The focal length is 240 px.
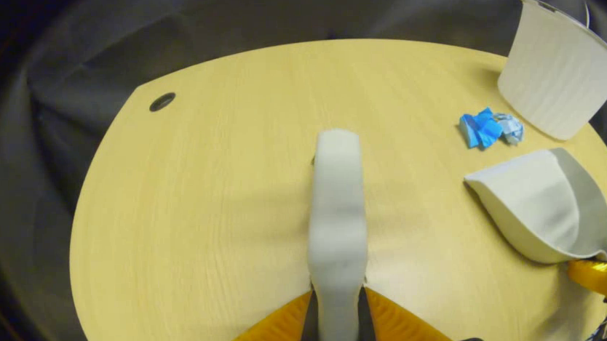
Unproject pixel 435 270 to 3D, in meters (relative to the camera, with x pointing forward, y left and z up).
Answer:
(0.161, -0.114, -0.100)

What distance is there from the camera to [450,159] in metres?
0.23

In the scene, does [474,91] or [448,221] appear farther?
[474,91]

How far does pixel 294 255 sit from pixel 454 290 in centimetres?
15.0

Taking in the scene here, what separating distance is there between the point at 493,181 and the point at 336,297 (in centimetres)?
20.9

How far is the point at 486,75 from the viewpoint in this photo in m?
0.35

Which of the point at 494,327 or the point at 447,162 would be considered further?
the point at 447,162

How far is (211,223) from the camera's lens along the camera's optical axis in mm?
212

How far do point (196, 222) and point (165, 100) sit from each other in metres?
0.31

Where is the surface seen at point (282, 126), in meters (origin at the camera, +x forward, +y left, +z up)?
(0.280, 0.026, 0.061)

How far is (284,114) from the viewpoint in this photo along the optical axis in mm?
294

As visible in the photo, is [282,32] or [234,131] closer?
[234,131]

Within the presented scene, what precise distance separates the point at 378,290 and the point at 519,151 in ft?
0.98

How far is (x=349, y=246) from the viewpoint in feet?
0.43

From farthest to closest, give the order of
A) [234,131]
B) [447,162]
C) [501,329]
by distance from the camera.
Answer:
[234,131]
[447,162]
[501,329]

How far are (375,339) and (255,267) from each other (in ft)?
0.43

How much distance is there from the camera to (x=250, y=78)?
0.36 metres

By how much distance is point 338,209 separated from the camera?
0.490 ft

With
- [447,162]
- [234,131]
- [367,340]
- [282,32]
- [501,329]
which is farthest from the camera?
[282,32]

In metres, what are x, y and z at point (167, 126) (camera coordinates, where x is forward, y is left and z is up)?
(0.315, 0.217, 0.081)

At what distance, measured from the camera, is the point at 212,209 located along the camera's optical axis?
221 mm

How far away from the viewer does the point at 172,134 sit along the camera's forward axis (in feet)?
0.99

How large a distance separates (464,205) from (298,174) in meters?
0.18
